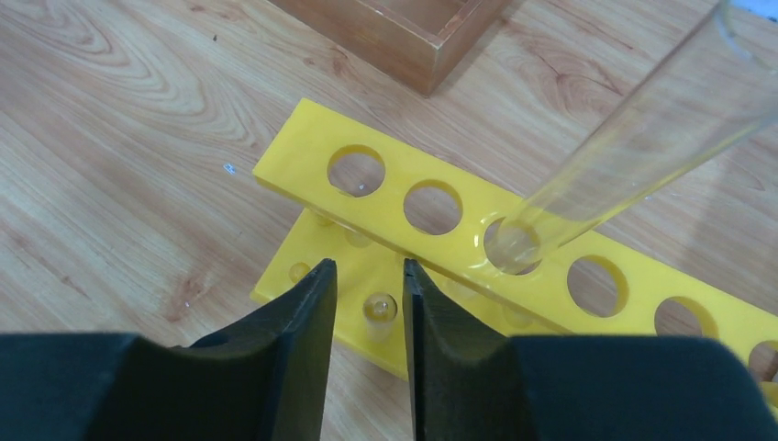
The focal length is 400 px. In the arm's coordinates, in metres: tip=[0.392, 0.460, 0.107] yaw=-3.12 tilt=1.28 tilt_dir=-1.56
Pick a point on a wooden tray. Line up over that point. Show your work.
Wooden tray: pixel (412, 36)
Where the gripper would land: (369, 303)
Error right in the image ~ 0.022 m
Error up in the image ~ 0.148 m
Image right, in the arm's axes = (cos(yaw), sin(yaw)) = (cos(-3.12), sin(-3.12)) = (-1.000, -0.022)
Image up, in the arm's axes = (-sin(yaw), cos(yaw)) = (0.022, -1.000)
Move = error right * image right + error up * image up = 0.022 * (-1.000, -0.022) + 0.148 * (0.022, -1.000) = (-0.019, -0.148) m
Goal = tip + move = (0.392, 0.460) + (-0.019, -0.148) = (0.373, 0.312) m
Distance to move = sqrt((-0.019)**2 + (-0.148)**2) = 0.149 m
Already lined up (within 0.02 m)? 0.149 >= 0.02, so no
